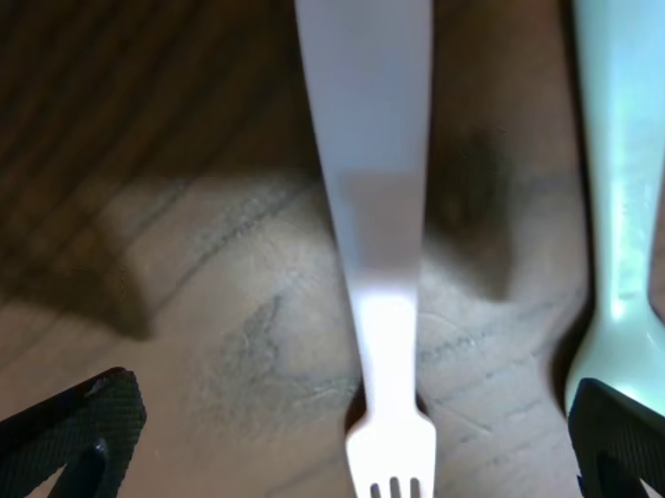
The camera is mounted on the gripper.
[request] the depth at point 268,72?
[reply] Somewhere near 8 cm.
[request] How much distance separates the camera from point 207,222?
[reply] About 10 cm.
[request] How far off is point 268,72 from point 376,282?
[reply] Looks like 5 cm.
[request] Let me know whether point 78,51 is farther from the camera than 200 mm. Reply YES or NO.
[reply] NO
